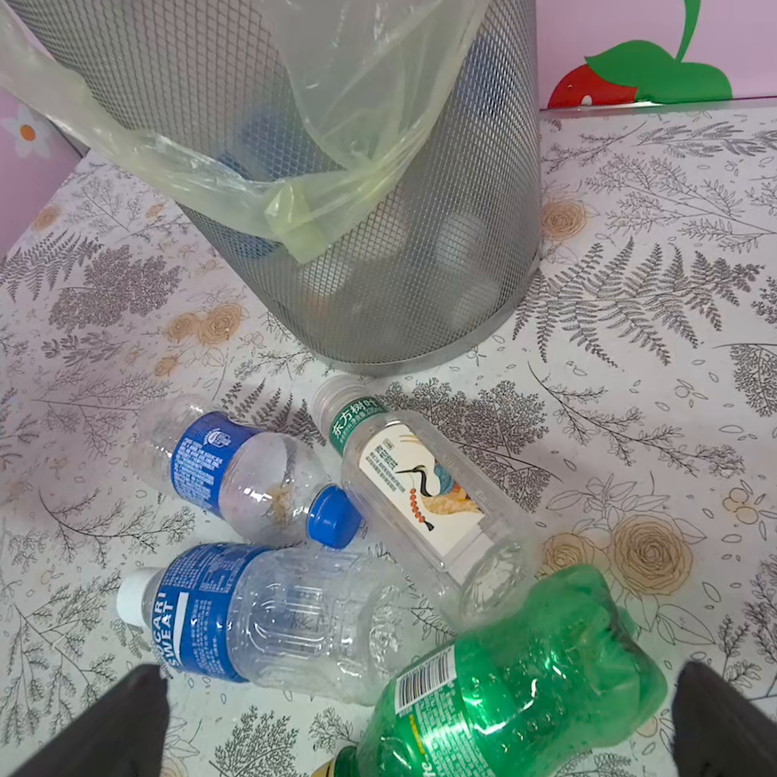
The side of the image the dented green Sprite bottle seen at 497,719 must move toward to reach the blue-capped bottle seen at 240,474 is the left.
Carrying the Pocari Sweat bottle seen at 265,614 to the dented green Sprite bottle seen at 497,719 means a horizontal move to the right in the frame.
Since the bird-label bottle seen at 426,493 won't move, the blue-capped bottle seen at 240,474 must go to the right in the image to meet it.
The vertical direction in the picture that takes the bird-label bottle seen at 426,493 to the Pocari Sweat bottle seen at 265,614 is down.
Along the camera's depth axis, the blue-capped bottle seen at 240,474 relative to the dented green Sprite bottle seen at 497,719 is farther.
